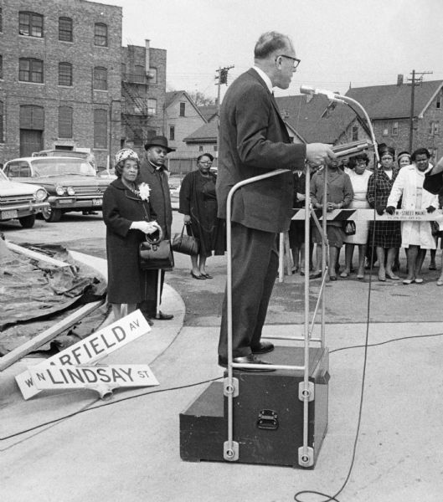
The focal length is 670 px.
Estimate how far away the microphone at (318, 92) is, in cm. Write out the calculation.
Edges: (299, 91), (343, 100)
Actual size across the line of sight ≈ 24.5 cm
Size in pixels = √((343 − 299)² + (100 − 91)²) = 45 px
Distance = focal length × actual size ÷ size in pixels = 670 × 24.5 ÷ 45 = 364.8 cm
